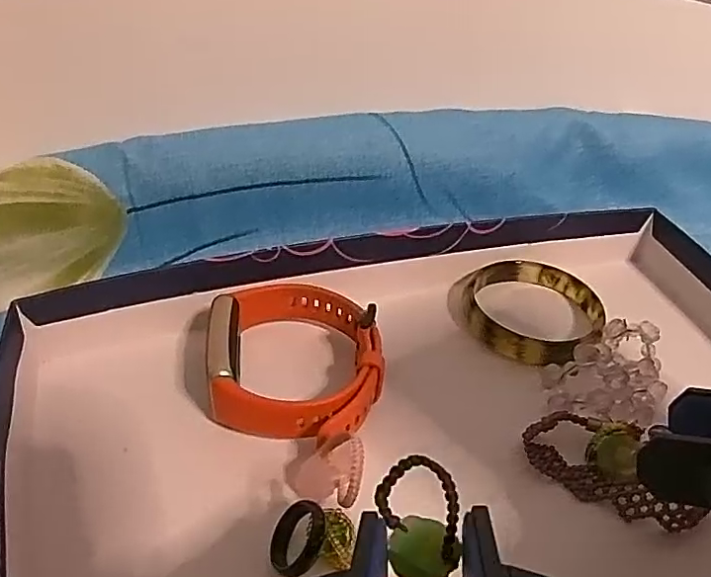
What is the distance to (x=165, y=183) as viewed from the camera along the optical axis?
28.8 cm

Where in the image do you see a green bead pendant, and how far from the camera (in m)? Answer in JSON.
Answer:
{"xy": [422, 554], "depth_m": 0.117}

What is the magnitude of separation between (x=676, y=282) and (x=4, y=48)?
1.139 feet

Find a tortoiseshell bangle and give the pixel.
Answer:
[529,315]

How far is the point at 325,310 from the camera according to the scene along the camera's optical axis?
0.767 feet

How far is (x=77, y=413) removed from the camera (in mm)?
199

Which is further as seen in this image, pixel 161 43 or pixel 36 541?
pixel 161 43

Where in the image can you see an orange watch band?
(297, 370)

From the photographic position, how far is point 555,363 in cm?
22.4

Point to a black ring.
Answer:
[299,539]

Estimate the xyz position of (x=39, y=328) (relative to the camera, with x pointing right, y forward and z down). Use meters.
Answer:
(-0.123, 0.213, 0.012)

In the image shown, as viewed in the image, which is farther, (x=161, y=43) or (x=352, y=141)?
(x=352, y=141)

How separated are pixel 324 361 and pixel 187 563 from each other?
9.2 cm

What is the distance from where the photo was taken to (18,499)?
15.9 centimetres

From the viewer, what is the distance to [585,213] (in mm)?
272

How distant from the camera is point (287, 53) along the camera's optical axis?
0.293m

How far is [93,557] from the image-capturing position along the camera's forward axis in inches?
6.07

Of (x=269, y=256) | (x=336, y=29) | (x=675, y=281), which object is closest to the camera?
(x=269, y=256)

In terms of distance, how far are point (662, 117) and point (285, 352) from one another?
316 millimetres

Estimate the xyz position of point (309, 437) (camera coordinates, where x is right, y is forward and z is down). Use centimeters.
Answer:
(-1.5, 19.3, 4.8)

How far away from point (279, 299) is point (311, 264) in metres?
0.020
